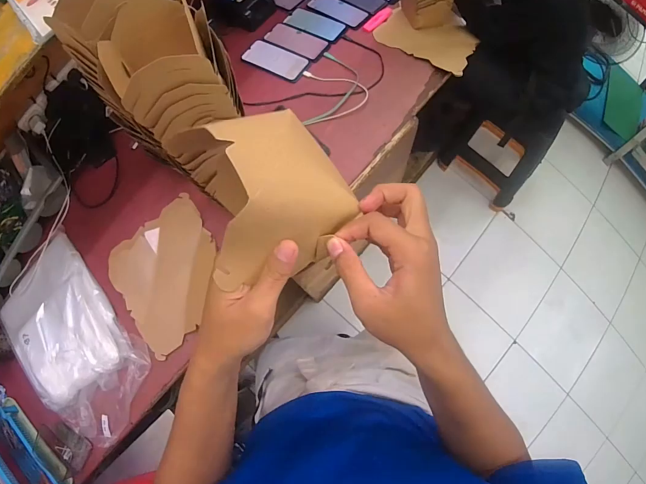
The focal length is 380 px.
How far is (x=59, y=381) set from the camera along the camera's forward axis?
0.64m

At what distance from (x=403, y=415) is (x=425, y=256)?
0.22 meters

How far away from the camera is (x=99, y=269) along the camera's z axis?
719 mm

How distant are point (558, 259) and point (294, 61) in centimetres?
131.6

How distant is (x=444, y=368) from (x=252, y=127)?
0.25 meters

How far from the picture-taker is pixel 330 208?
0.29m

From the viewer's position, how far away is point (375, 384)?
47.3 cm

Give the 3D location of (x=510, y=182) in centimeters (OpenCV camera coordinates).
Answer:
(71.7, -22.7, 128.7)

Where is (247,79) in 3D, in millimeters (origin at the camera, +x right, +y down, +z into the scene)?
(-171, -388, 815)

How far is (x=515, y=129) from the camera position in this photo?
3.223ft

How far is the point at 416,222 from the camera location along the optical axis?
0.29 metres

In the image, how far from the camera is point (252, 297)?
0.899 feet

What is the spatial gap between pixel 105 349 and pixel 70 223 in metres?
0.33

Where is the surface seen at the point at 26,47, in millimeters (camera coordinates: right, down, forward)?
(-438, -304, 375)

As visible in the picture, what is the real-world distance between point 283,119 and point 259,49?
0.63 metres

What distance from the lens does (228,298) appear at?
0.907 ft

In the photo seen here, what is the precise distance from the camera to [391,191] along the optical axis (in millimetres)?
298

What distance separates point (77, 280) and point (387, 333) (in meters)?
0.70
